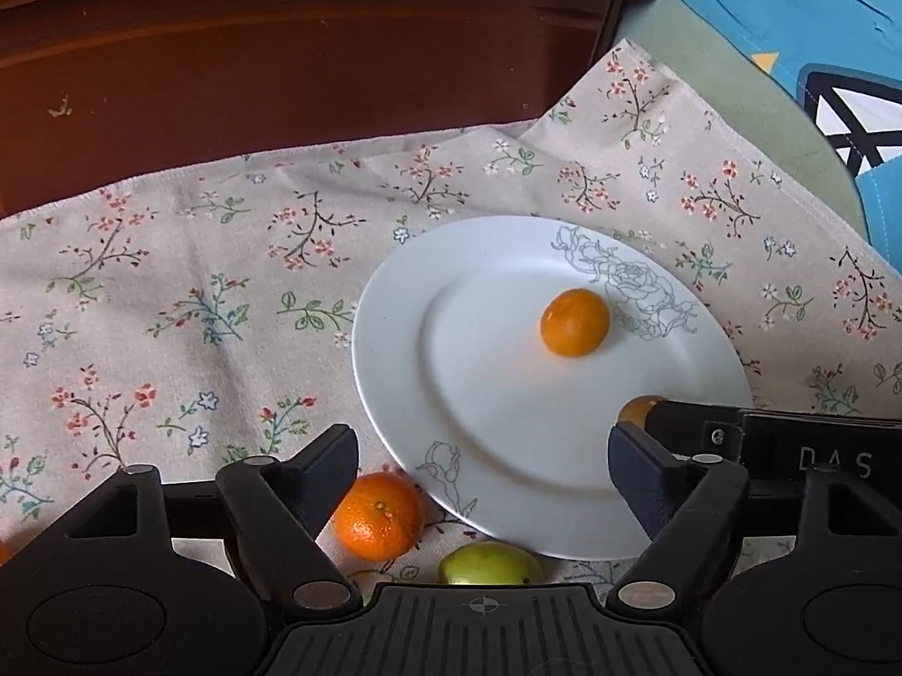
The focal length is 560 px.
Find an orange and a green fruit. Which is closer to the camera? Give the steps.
Orange: at (573, 327), depth ≈ 26.5 cm
Green fruit: at (482, 562), depth ≈ 17.5 cm
Comparison: 17.5 < 26.5
Closer to the camera: green fruit
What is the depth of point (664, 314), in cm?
30.8
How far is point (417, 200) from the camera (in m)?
0.343
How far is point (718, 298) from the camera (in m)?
0.343
